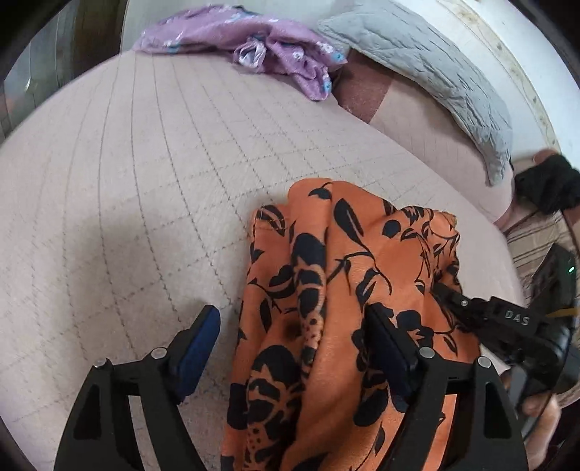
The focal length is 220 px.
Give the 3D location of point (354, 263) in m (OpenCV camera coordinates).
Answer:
(0.028, 0.006, 0.091)

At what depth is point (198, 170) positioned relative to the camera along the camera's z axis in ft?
0.553

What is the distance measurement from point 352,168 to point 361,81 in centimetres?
29.2

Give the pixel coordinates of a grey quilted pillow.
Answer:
(435, 65)

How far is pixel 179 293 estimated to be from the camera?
120 mm

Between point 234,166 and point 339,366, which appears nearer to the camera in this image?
point 339,366

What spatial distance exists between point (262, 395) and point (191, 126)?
0.238 meters

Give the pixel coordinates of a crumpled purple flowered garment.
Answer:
(253, 39)

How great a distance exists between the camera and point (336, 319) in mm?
75

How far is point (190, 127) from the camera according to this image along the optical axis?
7.50 inches

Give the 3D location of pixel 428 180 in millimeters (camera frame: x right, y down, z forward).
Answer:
(286, -141, 378)

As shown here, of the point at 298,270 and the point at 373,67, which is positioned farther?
the point at 373,67

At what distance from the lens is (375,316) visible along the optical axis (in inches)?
3.51

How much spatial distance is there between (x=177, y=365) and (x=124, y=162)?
0.176m

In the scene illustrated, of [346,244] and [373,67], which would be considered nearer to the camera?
[346,244]

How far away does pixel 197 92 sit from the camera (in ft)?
0.746

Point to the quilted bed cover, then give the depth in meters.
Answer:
(127, 180), 0.138 meters

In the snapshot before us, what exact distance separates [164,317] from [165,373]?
5.7 cm

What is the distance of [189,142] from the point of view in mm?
180

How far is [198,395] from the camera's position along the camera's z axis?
0.313 ft
